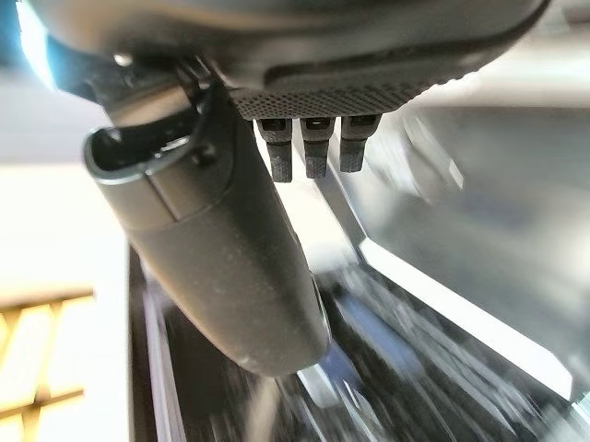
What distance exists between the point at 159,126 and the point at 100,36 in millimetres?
14

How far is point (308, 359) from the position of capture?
102mm

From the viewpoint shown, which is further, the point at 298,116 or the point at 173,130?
the point at 298,116

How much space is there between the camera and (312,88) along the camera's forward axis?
57mm

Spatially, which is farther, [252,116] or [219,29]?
[252,116]

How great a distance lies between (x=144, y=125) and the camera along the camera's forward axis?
51 millimetres

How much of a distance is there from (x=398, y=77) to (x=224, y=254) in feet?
0.166

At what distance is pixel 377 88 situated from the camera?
0.221 feet

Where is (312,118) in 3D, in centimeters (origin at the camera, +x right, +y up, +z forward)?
(0.8, 5.0, 12.5)

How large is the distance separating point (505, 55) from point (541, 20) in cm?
2.6

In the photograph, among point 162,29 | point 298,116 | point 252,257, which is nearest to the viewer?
point 162,29

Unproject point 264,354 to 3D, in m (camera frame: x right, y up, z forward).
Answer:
(-0.010, -0.040, 0.090)

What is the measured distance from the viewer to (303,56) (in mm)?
48

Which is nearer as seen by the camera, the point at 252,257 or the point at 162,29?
the point at 162,29

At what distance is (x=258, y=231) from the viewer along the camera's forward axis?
6.4cm

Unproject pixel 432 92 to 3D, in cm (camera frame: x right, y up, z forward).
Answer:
(12.1, 12.1, 24.8)

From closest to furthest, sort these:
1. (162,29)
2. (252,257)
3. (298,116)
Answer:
(162,29) < (252,257) < (298,116)

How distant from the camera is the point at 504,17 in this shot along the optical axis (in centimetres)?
4.5

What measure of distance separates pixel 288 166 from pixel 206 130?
114 millimetres

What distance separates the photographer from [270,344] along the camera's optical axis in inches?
3.46

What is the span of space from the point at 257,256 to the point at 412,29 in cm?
5.1

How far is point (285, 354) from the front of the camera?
0.094 meters
